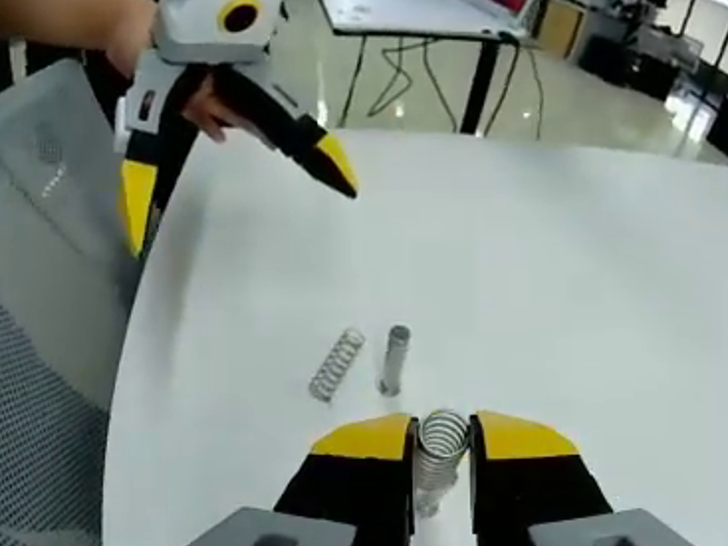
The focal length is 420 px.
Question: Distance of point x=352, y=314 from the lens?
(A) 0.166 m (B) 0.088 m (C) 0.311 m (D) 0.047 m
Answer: C

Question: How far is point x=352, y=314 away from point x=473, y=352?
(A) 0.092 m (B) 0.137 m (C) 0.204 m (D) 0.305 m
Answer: A

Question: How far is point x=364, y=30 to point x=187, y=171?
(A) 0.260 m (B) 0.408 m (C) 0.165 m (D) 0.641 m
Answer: A

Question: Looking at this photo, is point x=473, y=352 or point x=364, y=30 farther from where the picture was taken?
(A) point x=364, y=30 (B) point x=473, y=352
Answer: A

